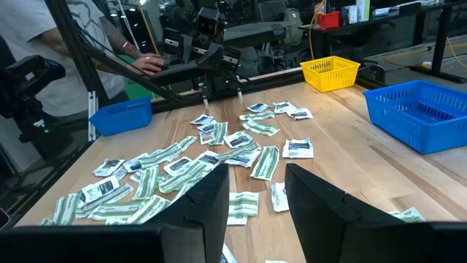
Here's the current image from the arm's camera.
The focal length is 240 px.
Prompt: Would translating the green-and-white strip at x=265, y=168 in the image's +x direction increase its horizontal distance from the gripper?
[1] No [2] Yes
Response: [2] Yes

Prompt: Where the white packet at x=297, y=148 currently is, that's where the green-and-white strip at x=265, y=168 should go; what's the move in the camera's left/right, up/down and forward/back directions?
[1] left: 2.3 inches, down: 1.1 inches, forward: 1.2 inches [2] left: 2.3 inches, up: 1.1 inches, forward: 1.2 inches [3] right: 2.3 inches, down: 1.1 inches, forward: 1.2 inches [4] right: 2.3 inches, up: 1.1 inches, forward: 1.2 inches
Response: [4] right: 2.3 inches, up: 1.1 inches, forward: 1.2 inches

